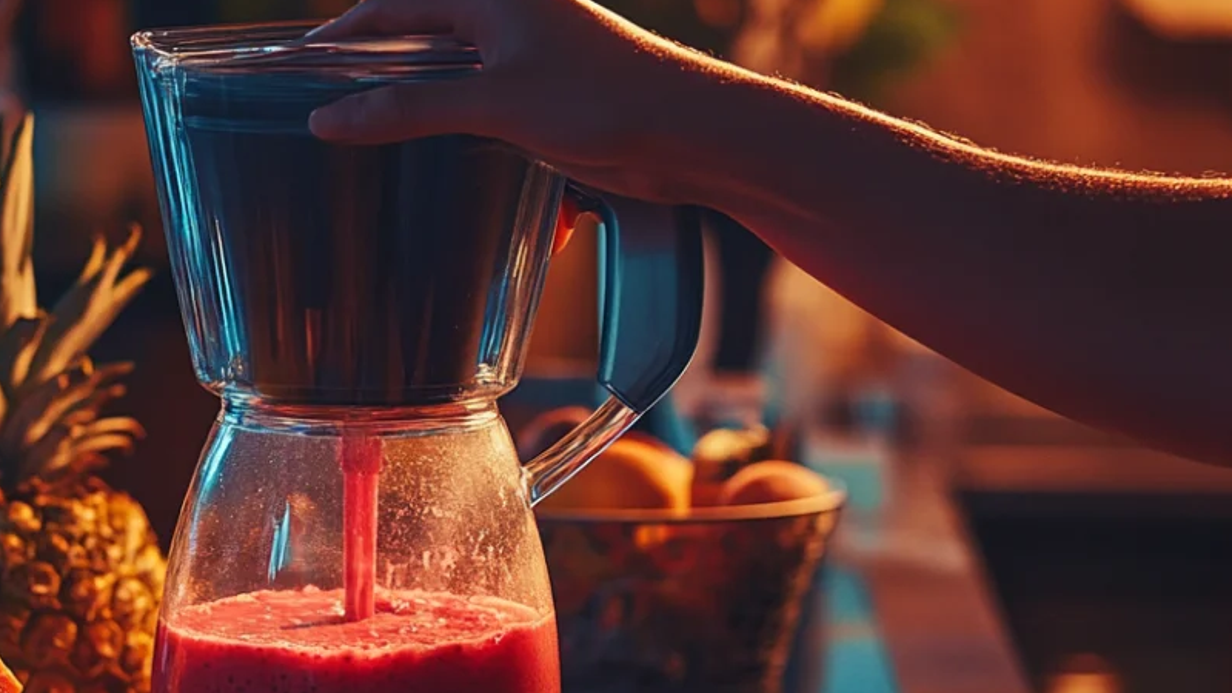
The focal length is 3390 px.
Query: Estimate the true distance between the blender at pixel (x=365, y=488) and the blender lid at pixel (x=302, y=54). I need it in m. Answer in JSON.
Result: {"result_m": 0.17}
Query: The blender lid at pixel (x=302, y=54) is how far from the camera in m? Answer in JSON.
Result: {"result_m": 1.19}
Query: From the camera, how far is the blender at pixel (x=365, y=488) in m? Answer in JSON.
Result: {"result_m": 1.25}
